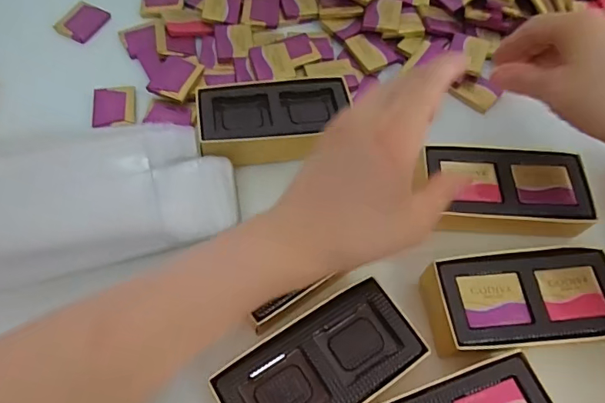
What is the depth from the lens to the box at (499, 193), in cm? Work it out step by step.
Edges: (419, 178), (590, 187)
Real span across the view ≈ 12.3 cm
Span in pixels = √((590 − 419)² + (187 − 178)²) = 171 px
Focal length ≈ 460 px
Depth = focal length × real span / span in pixels = 460 × 12.3 / 171 = 33.1 cm
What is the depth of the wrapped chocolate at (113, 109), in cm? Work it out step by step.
Edges: (92, 107), (135, 107)
Real span across the view ≈ 3.4 cm
Span in pixels = 135 − 92 = 43 px
Depth = focal length × real span / span in pixels = 460 × 3.4 / 43 = 36.4 cm
